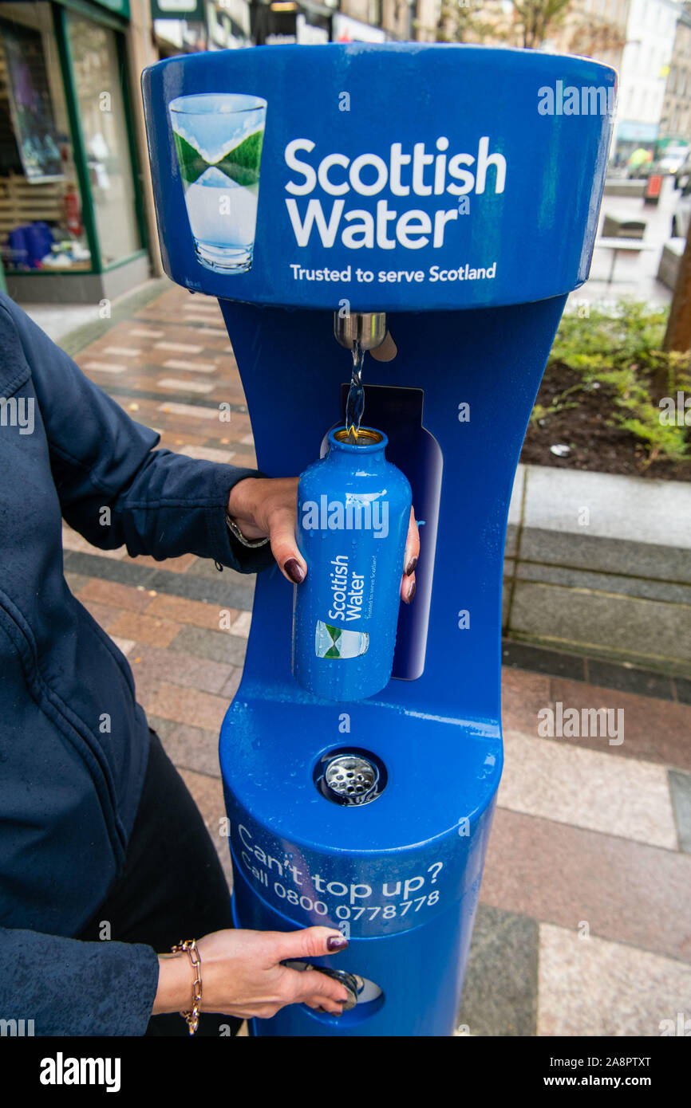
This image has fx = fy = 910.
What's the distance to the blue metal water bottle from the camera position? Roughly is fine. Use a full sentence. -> The distance between the lens and the blue metal water bottle is 26 in.
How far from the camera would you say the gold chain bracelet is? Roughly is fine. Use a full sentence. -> Along the camera's viewing axis, the gold chain bracelet is 26 in out.
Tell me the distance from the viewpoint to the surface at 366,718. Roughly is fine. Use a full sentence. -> Relative to the camera, the surface at 366,718 sits at a depth of 33 in.
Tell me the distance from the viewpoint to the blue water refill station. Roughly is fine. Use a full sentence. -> From where the picture was taken, the blue water refill station is about 28 in away.
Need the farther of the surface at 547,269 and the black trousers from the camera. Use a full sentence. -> Of the two, the surface at 547,269 and the black trousers, the farther is the black trousers.
